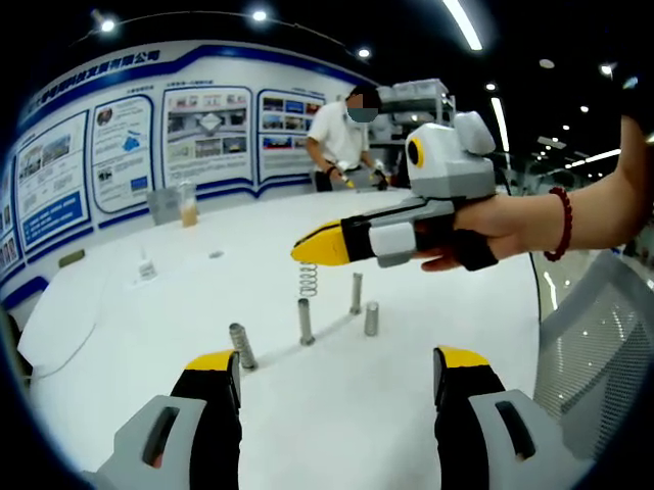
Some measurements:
the depth at the spot at pixel (171, 383)? In cm, please.
Answer:
approximately 14.7cm
Of the spot at pixel (314, 153) and the spot at pixel (395, 420), which has the smaller depth?
Answer:
the spot at pixel (395, 420)
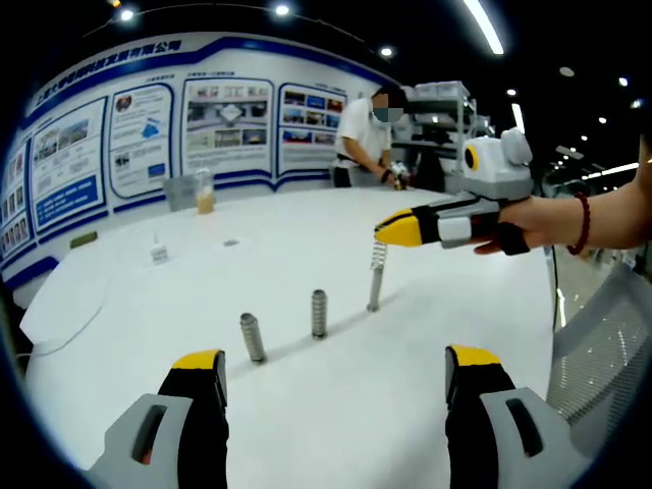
the depth at the spot at pixel (332, 136)? In cm, please.
Answer:
approximately 245.7cm
Of the spot at pixel (460, 150) and the spot at pixel (305, 107), which has the smaller depth?
Answer:
the spot at pixel (460, 150)
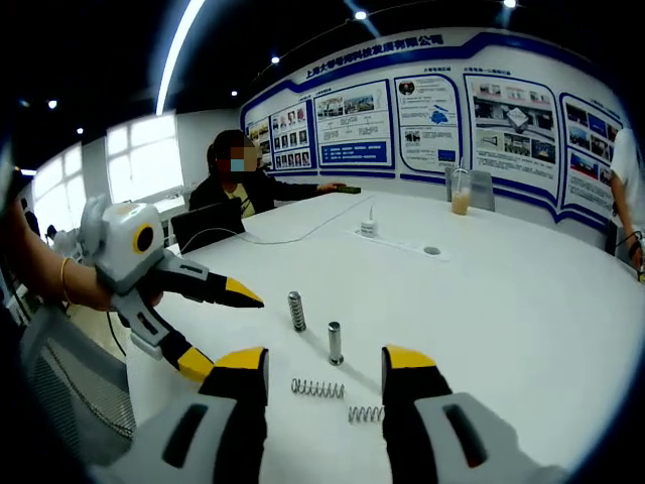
the depth at the spot at pixel (332, 310)? In cm, please.
Answer:
approximately 29.7cm
Of the spot at pixel (384, 98) and the spot at pixel (145, 269), which has the smaller depth?
Answer:
the spot at pixel (145, 269)
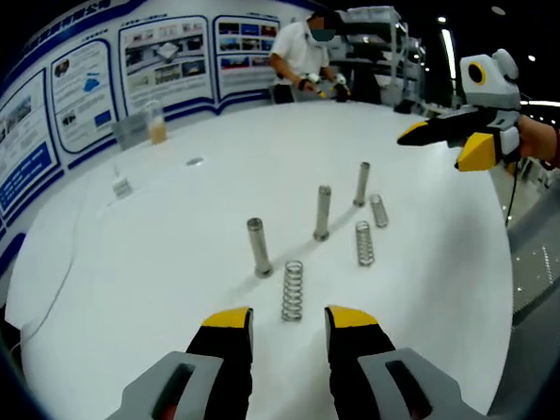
the depth at the spot at pixel (436, 292)? In cm, please.
Answer:
approximately 13.1cm
Of the spot at pixel (233, 209) and the spot at pixel (205, 105), which has the smaller depth?
Answer:
the spot at pixel (233, 209)
